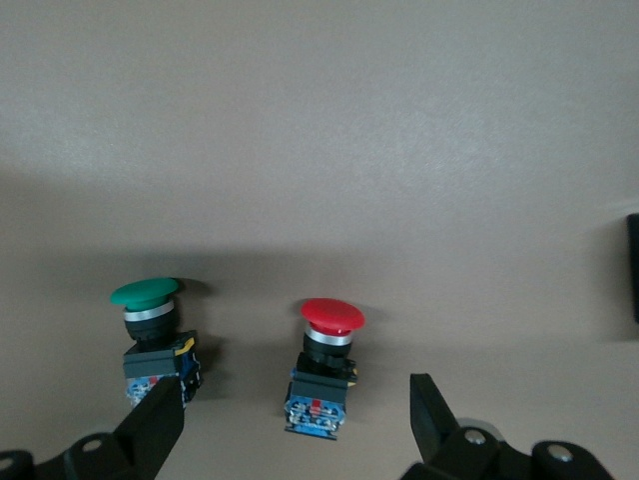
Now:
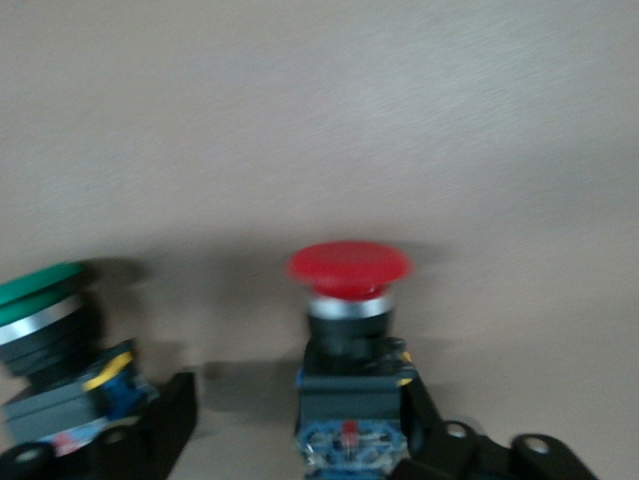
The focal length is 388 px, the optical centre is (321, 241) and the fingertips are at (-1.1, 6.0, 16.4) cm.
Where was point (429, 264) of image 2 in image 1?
[378, 321]
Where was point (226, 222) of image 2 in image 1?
[267, 273]
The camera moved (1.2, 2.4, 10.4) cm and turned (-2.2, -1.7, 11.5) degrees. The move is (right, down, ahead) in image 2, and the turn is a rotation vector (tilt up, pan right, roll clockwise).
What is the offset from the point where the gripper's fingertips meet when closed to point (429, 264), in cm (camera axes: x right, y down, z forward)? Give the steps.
In image 1: (378, 321)
Lens distortion: small
With the camera's turn undone = (378, 321) rotated by (2.2, 1.7, -11.5) degrees = (403, 292)
Disparity in y = 292 − 264 = 28 px
Pixels from centre = 292 − 241 = 51 px
Depth = (focal length × move down − pixels from centre × move ahead) ÷ disparity = (388 × 2.4 − 51 × 10.4) ÷ 28 = (931.2 − 530.4) ÷ 28 = 400.8 ÷ 28 = 14.3 cm
Right of the camera = (x − centre x) × depth ÷ focal length = (429 − 321) × 14.3 ÷ 388 = 4.0 cm
Down from the camera = (y − centre y) × depth ÷ focal length = (264 − 241) × 14.3 ÷ 388 = 0.8 cm
From the fingertips = (right, down, depth) − fingertips = (4.0, 0.8, 14.3) − (-1.1, 6.0, 16.4) = (5.1, -5.2, -2.1) cm
Between the fingers? no
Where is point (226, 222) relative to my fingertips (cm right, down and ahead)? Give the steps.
In image 1: (267, 273)
Lens distortion: small
With the camera's turn undone = (267, 273) rotated by (2.2, 1.7, -11.5) degrees = (285, 267)
Disparity in x = 285 − 226 = 59 px
Pixels from centre = 285 − 321 = -36 px
Depth = (focal length × move right − pixels from centre × move ahead) ÷ disparity = (388 × 1.2 − (-36) × 10.4) ÷ 59 = (465.6 − (-374.4)) ÷ 59 = 840 ÷ 59 = 14.2 cm
Right of the camera = (x − centre x) × depth ÷ focal length = (226 − 321) × 14.2 ÷ 388 = -3.5 cm
Down from the camera = (y − centre y) × depth ÷ focal length = (222 − 241) × 14.2 ÷ 388 = -0.7 cm
From the fingertips = (right, down, depth) − fingertips = (-3.5, -0.7, 14.2) − (-1.1, 6.0, 16.4) = (-2.4, -6.7, -2.2) cm
Between the fingers? no
